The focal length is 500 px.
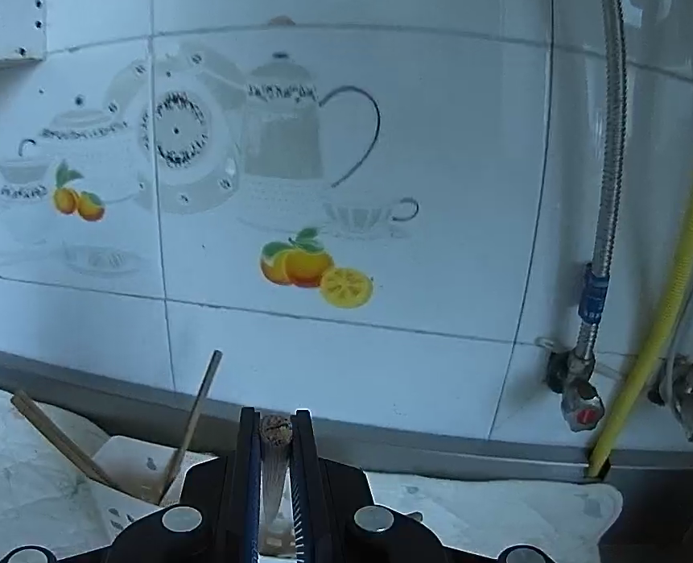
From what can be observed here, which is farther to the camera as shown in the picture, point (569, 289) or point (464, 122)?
point (569, 289)

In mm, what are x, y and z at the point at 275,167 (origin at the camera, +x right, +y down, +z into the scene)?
(-57, -94, 399)

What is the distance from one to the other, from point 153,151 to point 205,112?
0.06 metres

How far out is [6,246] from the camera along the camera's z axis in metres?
0.47

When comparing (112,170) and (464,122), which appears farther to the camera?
(112,170)

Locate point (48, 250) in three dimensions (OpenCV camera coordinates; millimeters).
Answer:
(-316, -36, 461)

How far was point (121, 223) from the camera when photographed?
1.432 feet

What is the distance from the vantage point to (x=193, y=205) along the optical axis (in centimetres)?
42.0

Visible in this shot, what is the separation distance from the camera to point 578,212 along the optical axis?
37.4cm

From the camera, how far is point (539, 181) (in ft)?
1.22

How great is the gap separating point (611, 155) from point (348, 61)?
0.687 ft

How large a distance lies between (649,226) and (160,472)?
1.533ft

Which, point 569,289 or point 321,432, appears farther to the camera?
point 321,432

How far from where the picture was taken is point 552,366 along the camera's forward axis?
419 millimetres

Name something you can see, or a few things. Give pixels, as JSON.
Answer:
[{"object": "chopstick", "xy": [276, 431]}]

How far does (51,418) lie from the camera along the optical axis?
0.50 metres

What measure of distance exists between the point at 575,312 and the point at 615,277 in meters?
0.05

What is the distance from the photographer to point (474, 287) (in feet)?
1.35
